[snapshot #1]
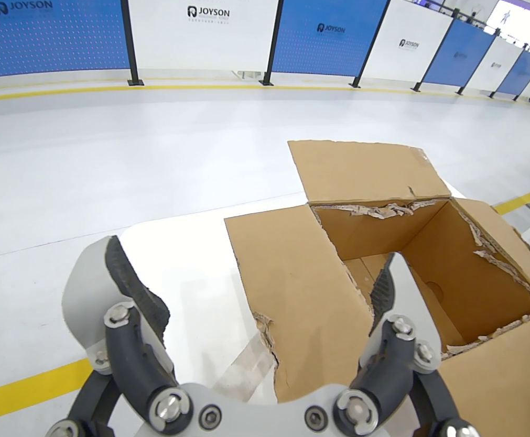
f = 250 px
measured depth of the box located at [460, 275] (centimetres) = 44
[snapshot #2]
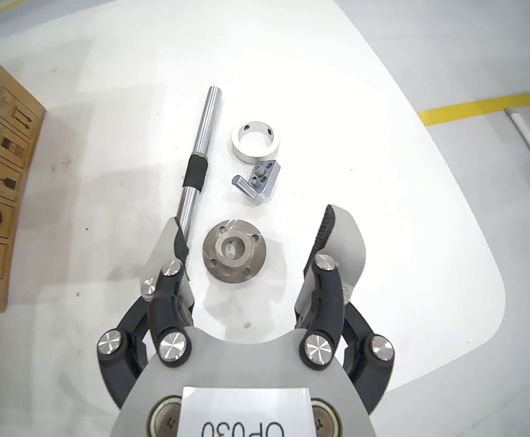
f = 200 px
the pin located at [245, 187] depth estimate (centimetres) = 17
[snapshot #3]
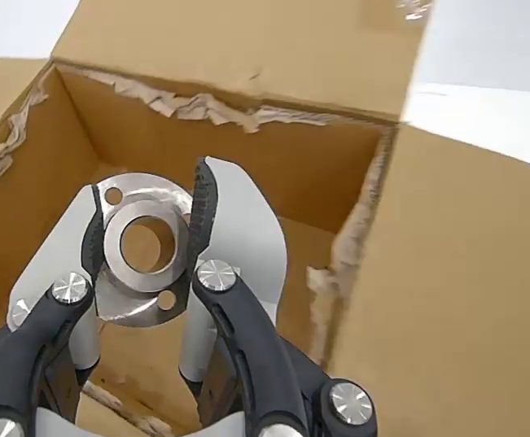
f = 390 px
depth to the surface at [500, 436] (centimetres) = 20
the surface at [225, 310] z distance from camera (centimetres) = 8
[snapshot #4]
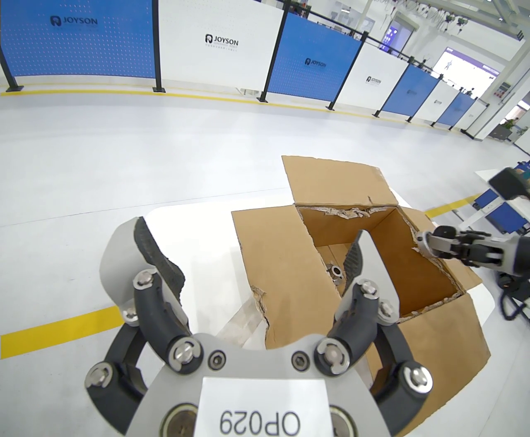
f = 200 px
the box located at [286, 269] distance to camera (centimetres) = 28
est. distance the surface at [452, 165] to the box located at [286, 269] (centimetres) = 465
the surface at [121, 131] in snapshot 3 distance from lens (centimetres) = 38
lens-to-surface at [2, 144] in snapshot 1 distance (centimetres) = 155
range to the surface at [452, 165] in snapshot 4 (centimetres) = 327
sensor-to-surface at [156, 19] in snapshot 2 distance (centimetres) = 28
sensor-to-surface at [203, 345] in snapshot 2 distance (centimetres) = 6
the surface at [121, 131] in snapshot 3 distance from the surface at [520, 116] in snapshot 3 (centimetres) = 44
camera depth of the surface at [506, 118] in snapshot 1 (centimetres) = 400
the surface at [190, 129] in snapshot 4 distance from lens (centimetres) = 194
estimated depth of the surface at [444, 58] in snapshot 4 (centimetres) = 357
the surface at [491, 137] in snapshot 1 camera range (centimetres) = 316
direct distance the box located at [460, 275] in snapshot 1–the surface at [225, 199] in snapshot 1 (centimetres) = 128
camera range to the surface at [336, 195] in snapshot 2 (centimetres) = 20
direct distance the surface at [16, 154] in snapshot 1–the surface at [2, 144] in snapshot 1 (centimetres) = 19
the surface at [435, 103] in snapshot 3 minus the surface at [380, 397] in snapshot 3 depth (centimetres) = 29
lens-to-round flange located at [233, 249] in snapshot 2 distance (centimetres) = 17
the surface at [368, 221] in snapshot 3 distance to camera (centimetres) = 25
